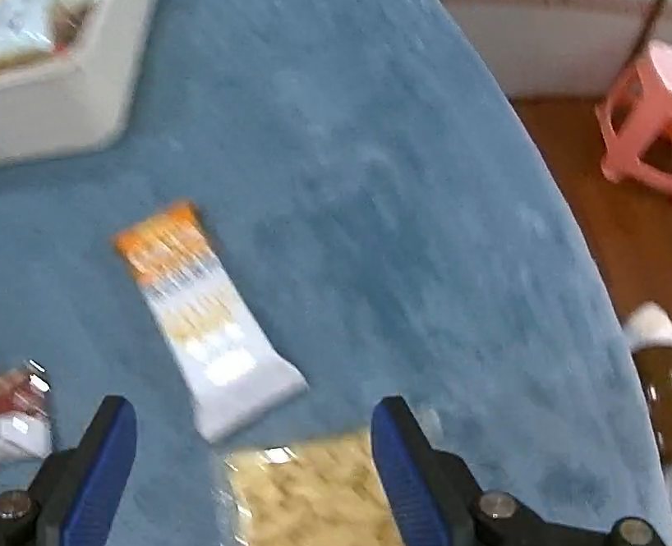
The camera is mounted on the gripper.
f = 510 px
Looking at point (629, 411) and point (235, 89), the camera sits closer to point (629, 411).
The actual distance between point (629, 411) and the orange-and-white bar at (207, 318) is close to 230 mm.
In this photo, of the orange-and-white bar at (207, 318) and point (550, 39), the one closer to the camera is the orange-and-white bar at (207, 318).
The z-distance from the camera to point (522, 206) is 287 mm.
The estimated depth of point (614, 331) from the camera is 253 mm.
The camera depth at point (469, 461) is 225 mm.
Point (332, 520) is at a depth of 187 mm.
Point (522, 206) lies at a distance from point (614, 331) of about 92 mm.
